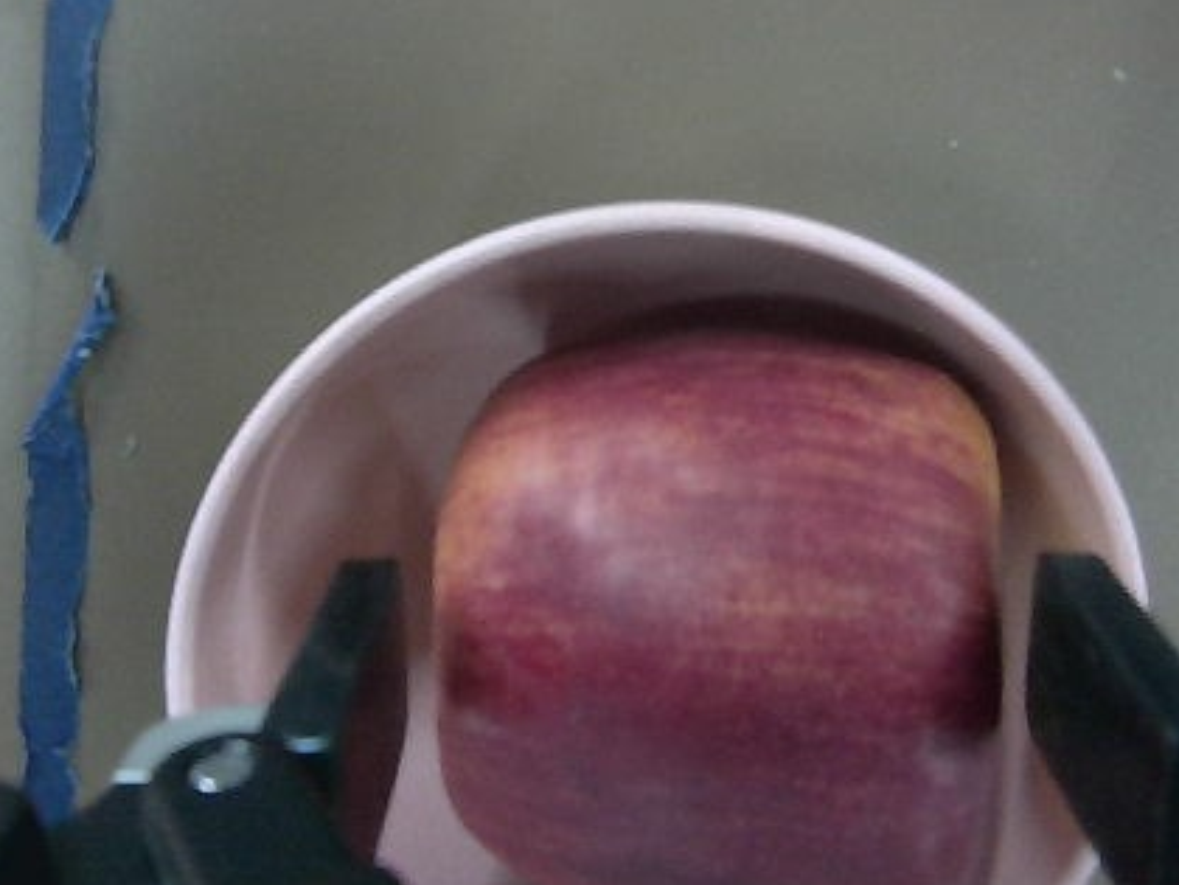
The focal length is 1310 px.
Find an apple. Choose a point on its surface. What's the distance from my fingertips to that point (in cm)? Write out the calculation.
Where the fingertips would meet: pixel (715, 622), depth ≈ 15.9 cm
Apple: pixel (720, 672), depth ≈ 13.9 cm
Ahead = object depth - fingertip depth = 13.9 - 15.9 = -2.0 cm
Right of the fingertips ≈ -0.1 cm
Down from the fingertips ≈ 0.0 cm
Total distance = √(ahead² + right² + down²) = √((-2.0)² + (-0.1)² + 0.0²) = 2.0 cm
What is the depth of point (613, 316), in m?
0.166
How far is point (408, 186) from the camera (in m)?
0.201
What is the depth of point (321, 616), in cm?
13.4
